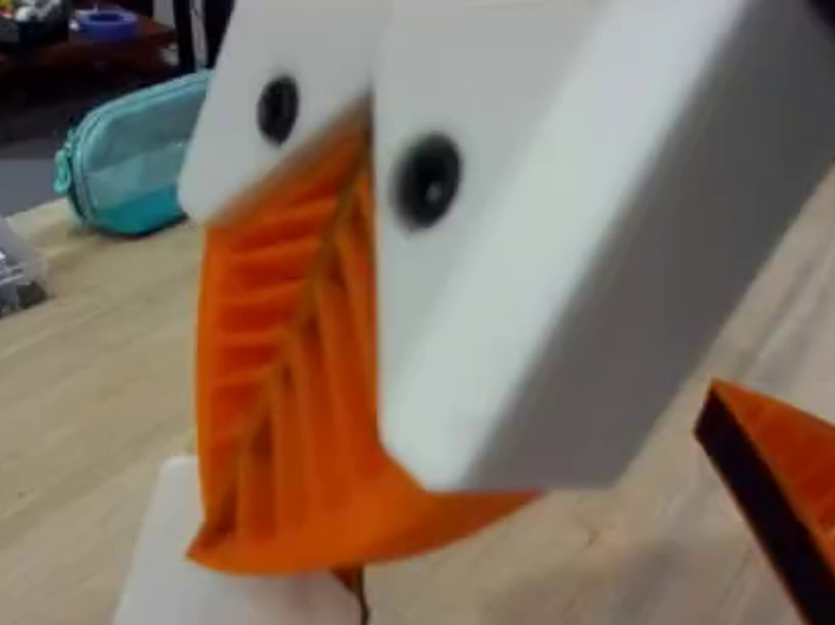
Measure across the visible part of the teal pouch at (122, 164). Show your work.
True span ≈ 11.1 cm
Endpoints: (110, 230), (137, 92)
Apparent span = √((137 - 110)² + (230 - 92)²) = 141 px
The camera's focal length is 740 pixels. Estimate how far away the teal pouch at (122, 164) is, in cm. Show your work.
Depth = focal length · true span / apparent span = 740 · 11.1 / 141 = 58.3 cm
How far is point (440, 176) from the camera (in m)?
0.092
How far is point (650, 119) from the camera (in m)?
0.072
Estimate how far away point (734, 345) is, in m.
0.513
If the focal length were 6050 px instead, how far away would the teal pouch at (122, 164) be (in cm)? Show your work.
Depth = focal length · true span / apparent span = 6050 · 11.1 / 141 = 476.3 cm
